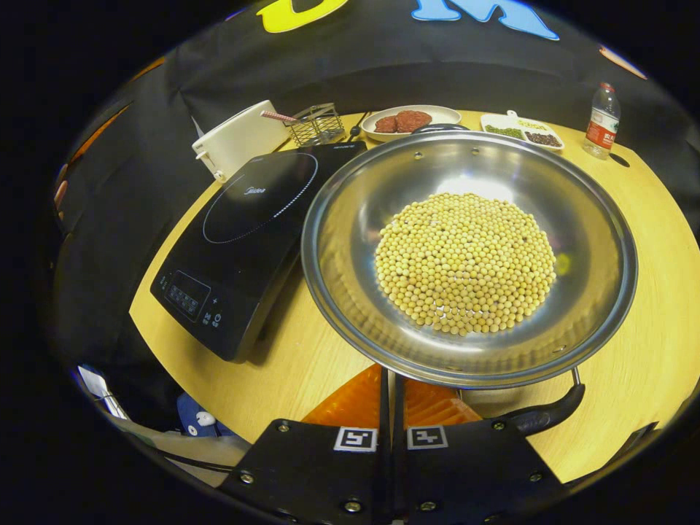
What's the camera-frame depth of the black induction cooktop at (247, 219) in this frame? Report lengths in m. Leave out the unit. 0.269
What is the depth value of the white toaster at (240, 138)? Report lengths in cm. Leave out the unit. 41.5
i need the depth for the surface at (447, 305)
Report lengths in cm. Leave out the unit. 16.4
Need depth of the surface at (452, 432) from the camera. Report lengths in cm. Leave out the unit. 5.4
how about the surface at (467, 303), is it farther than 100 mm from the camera Yes.
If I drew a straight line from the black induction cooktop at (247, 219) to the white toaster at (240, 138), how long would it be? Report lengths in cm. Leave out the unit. 31.5
